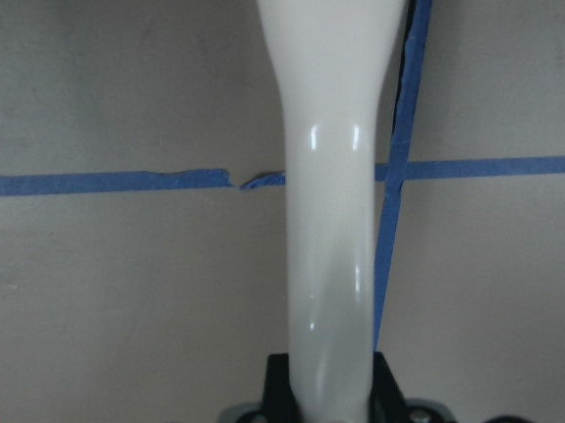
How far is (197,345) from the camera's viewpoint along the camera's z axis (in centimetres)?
27.2

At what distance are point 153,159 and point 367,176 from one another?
125 millimetres

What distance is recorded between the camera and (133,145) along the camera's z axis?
209 millimetres

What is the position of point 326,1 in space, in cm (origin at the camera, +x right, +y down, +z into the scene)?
(1.0, -4.9, 10.7)

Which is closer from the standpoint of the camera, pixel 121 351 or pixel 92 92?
pixel 92 92

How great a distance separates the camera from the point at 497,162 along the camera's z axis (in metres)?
0.23

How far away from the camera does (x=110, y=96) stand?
19.7cm

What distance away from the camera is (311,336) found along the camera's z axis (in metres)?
0.12

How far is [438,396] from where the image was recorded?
321mm

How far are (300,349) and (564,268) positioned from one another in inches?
8.84

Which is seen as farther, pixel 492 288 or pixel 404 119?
pixel 492 288

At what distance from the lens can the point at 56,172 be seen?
210 millimetres

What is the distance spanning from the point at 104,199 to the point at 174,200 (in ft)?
0.11

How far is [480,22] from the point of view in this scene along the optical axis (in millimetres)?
198

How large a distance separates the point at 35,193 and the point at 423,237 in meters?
0.20

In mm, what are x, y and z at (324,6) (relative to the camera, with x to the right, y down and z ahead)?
(10, -48, 108)

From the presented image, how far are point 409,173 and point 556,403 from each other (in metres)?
0.25

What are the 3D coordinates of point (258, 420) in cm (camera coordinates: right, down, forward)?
(-0.6, 5.2, 11.2)

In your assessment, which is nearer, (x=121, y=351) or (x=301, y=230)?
(x=301, y=230)

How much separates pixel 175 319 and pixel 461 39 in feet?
0.67

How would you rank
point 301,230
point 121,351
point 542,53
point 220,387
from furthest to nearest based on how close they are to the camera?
point 220,387
point 121,351
point 542,53
point 301,230

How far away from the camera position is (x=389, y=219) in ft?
0.80

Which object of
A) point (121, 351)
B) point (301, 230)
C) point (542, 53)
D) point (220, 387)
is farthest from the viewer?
point (220, 387)
